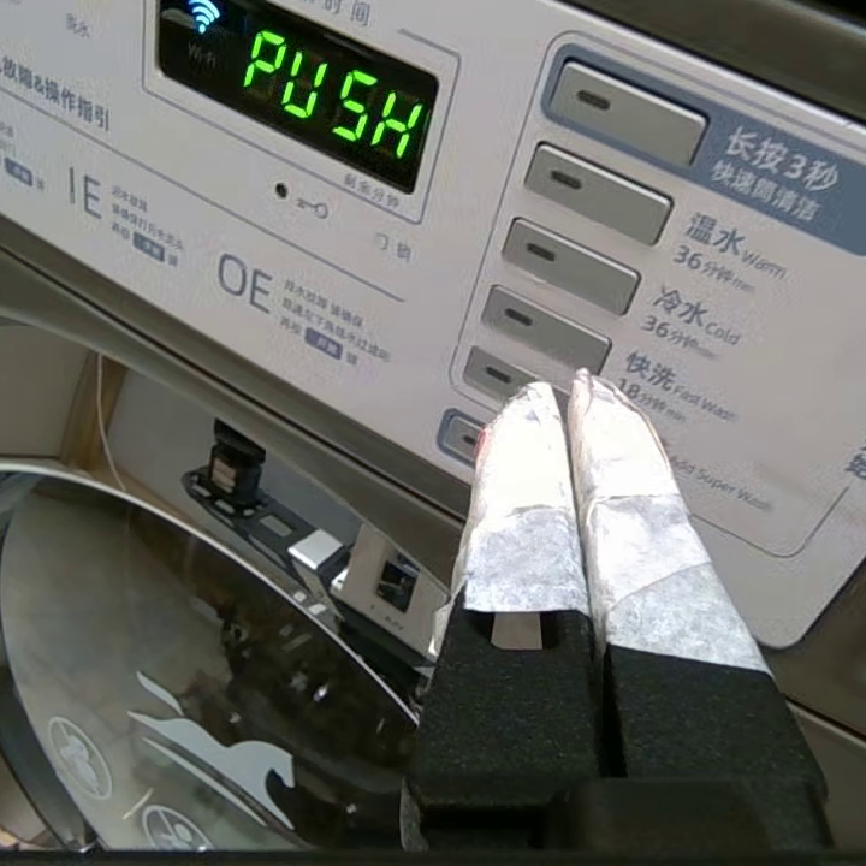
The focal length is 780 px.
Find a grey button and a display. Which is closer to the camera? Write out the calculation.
Grey button: at (622, 112), depth ≈ 14.5 cm
Display: at (253, 55), depth ≈ 17.4 cm
Compare the depths: 14.5 < 17.4
Answer: grey button
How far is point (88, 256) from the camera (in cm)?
22.5
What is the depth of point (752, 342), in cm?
15.3
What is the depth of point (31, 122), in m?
0.211
